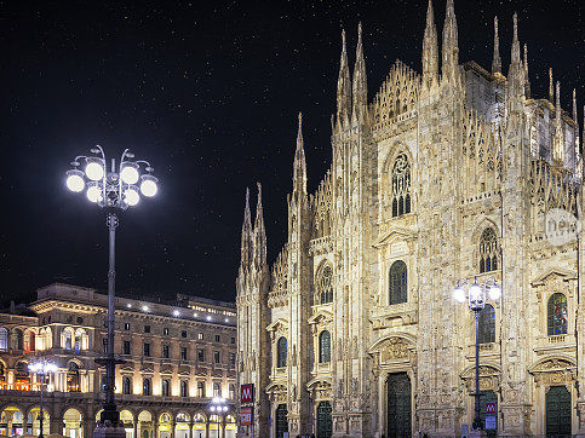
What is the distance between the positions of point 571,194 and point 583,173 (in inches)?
94.6

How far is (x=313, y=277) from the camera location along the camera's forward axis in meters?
62.0

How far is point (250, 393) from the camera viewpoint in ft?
80.5

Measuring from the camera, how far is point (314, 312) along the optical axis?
61059 mm

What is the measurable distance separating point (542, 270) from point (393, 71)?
18581 millimetres

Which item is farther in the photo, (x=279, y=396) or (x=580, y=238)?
(x=279, y=396)

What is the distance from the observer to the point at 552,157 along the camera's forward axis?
54152mm

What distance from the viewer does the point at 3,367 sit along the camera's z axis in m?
80.3

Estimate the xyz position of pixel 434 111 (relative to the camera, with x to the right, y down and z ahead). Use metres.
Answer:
(8.81, -6.66, 54.46)

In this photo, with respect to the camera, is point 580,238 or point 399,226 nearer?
point 580,238

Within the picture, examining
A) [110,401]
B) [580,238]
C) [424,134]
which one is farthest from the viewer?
[424,134]

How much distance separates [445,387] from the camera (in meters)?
50.6

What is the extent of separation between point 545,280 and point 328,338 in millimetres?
17960

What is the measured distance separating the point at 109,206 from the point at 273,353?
132 ft

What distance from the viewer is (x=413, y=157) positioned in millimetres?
56290

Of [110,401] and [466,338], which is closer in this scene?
[110,401]

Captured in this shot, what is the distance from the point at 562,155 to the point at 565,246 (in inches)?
386

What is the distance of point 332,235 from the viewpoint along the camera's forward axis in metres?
59.7

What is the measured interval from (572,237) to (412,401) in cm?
1473

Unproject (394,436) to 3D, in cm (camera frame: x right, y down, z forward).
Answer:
(629, 1342, 5404)

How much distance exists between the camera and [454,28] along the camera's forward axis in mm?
54356

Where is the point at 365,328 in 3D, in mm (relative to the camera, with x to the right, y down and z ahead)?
(4716, 7097, 56822)

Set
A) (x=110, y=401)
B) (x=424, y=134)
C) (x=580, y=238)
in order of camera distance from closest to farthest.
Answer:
(x=110, y=401) < (x=580, y=238) < (x=424, y=134)
